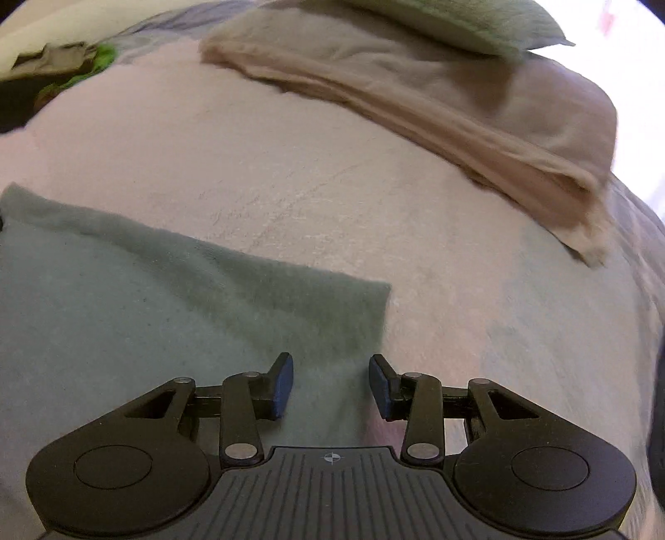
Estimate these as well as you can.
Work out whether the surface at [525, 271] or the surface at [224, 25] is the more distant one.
the surface at [224, 25]
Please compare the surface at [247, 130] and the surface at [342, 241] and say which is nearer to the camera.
the surface at [342, 241]
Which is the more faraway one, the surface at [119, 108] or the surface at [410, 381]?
the surface at [119, 108]
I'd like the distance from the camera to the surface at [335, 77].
30.9 centimeters
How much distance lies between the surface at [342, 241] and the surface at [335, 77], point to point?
23.7 centimeters
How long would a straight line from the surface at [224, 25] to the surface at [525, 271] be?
53.9 centimeters
